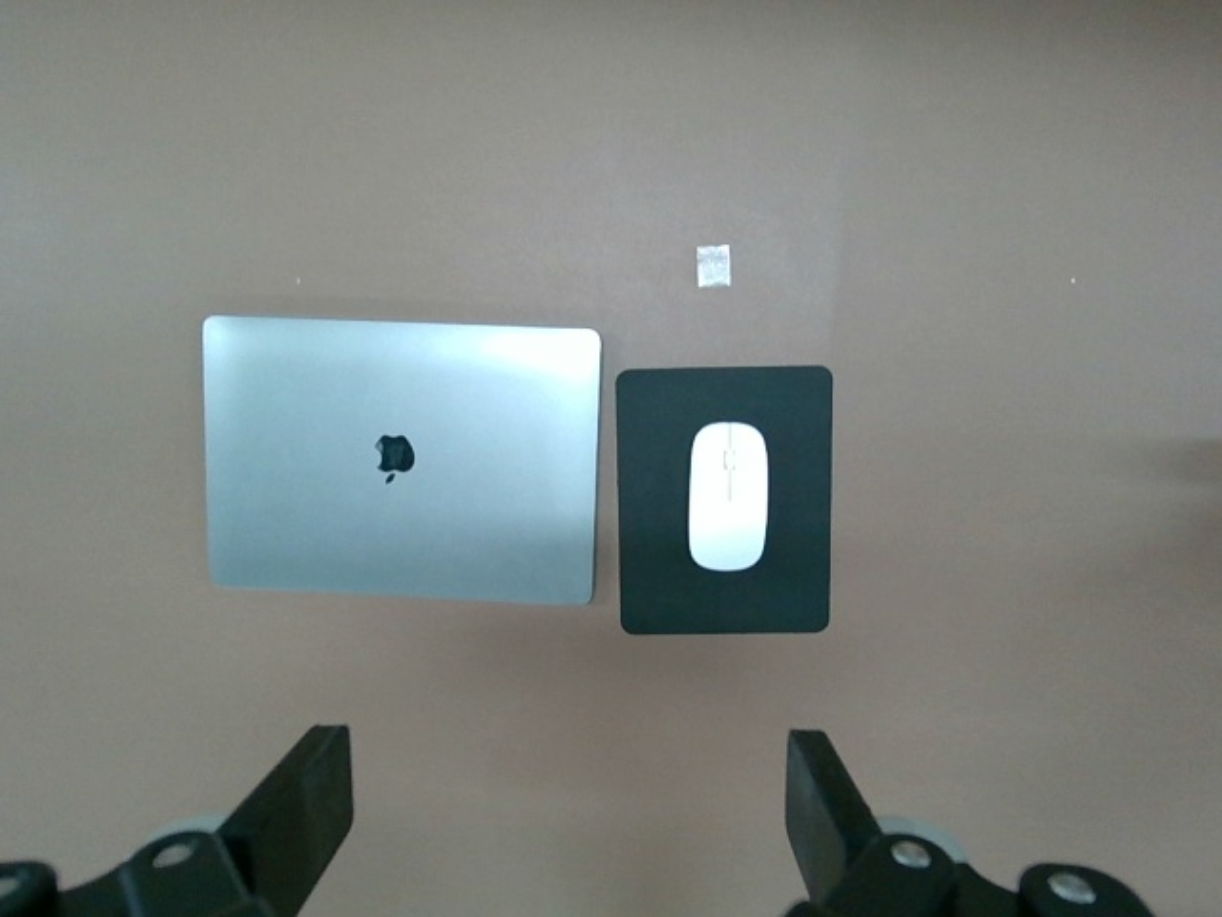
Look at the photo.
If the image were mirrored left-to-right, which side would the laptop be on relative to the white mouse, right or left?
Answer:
right
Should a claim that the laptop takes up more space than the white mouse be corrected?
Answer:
no
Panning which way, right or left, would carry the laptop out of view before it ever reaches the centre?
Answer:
right
